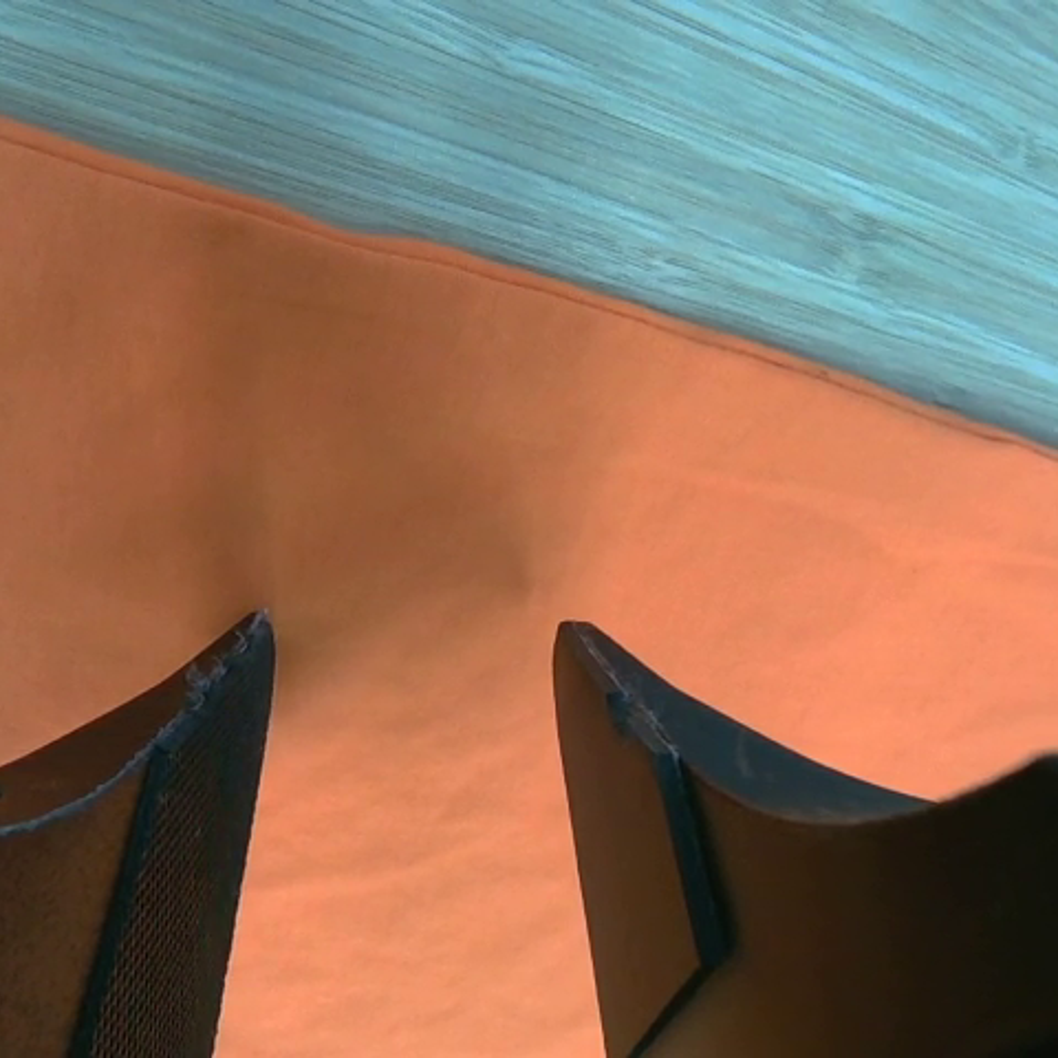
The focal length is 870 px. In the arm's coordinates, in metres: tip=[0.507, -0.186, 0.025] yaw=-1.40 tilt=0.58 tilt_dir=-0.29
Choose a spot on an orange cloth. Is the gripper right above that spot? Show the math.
Orange cloth: pixel (76, 406)
Going straight down, the gripper lands at: (405, 616)
Offset right in the image ≈ -0.051 m
Offset up in the image ≈ 0.042 m
Image right, in the arm's axes = (cos(yaw), sin(yaw)) = (cos(-1.40), sin(-1.40)) = (0.170, -0.985)
Image up, in the arm's axes = (-sin(yaw), cos(yaw)) = (0.985, 0.170)
Move = offset right * image right + offset up * image up = -0.051 * (0.170, -0.985) + 0.042 * (0.985, 0.170) = (0.033, 0.057) m
Target = tip + move = (0.507, -0.186) + (0.033, 0.057) = (0.540, -0.129) m
Distance to move = sqrt(0.033^2 + 0.057^2) = 0.066 m
Lined up (within 0.02 m)? 0.066 >= 0.02, so no
